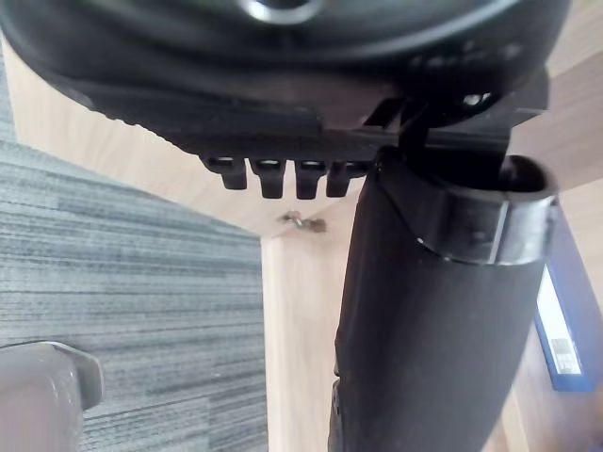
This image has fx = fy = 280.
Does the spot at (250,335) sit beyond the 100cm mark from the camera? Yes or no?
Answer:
no
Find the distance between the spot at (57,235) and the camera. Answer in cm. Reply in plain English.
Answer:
From where the picture was taken, the spot at (57,235) is about 45.8cm away.
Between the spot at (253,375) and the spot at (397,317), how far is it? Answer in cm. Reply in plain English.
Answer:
In the real scene, the spot at (397,317) and the spot at (253,375) are separated by 62.0cm, point to point.
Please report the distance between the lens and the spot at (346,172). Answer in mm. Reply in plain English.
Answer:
The spot at (346,172) sits 130mm from the camera.
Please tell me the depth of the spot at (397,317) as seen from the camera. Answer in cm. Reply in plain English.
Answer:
From the viewpoint of this photo, the spot at (397,317) is 5.1cm away.
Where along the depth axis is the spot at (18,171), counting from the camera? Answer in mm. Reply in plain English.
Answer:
Relative to the camera, the spot at (18,171) sits at a depth of 449mm.
